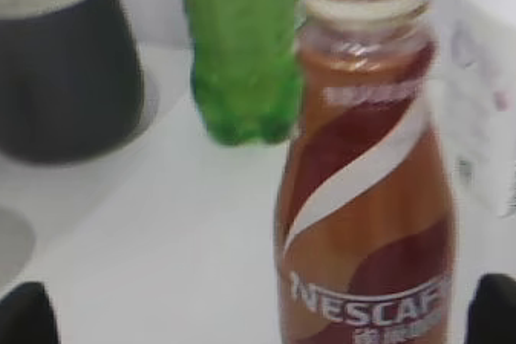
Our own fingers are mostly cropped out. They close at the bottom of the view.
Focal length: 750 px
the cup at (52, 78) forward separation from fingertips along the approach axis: 0.305m
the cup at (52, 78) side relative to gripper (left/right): left
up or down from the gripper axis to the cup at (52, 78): down
